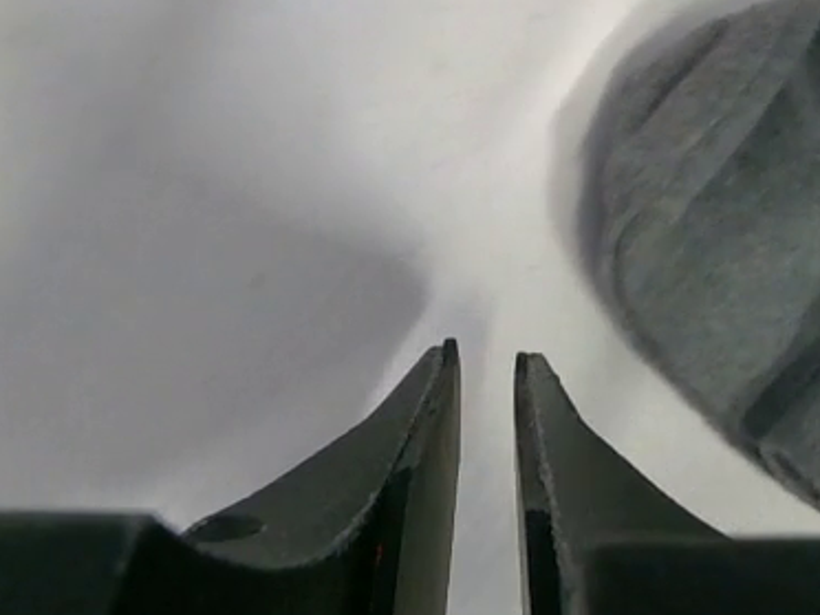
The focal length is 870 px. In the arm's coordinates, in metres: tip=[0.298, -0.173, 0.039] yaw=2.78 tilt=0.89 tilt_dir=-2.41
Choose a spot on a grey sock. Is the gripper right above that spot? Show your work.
Grey sock: at (790, 239)
Going straight down, the gripper lands at: (414, 333)
Gap right in the picture ~ 0.093 m
Gap up in the picture ~ 0.017 m
Picture right, in the arm's axes = (cos(yaw), sin(yaw)) = (cos(2.78), sin(2.78)) = (-0.935, 0.354)
Picture up, in the arm's axes = (-sin(yaw), cos(yaw)) = (-0.354, -0.935)
Move = gap right * picture right + gap up * picture up = 0.093 * (-0.935, 0.354) + 0.017 * (-0.354, -0.935) = (-0.093, 0.017) m
Goal = tip + move = (0.298, -0.173) + (-0.093, 0.017) = (0.205, -0.156) m
Length of the move = sqrt((-0.093)**2 + 0.017**2) = 0.095 m
Lined up (within 0.02 m)? 0.095 >= 0.02, so no
